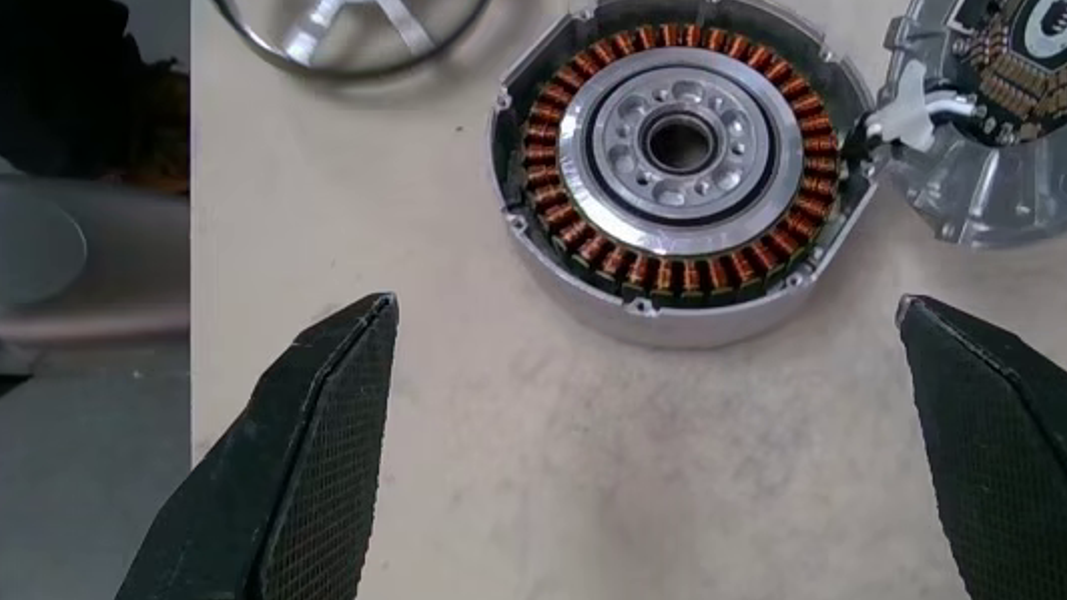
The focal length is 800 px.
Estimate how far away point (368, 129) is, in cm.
22.4
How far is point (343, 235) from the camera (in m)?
0.209
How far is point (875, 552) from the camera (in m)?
0.166
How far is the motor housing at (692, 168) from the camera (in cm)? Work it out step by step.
Real span ≈ 9.0 cm
Opposite edges: (551, 28), (811, 287)
Apparent span = √((811 − 551)² + (287 − 28)²) = 367 px
Distance from the camera = focal length × real span ÷ apparent span = 800 × 9.0 ÷ 367 = 19.6 cm
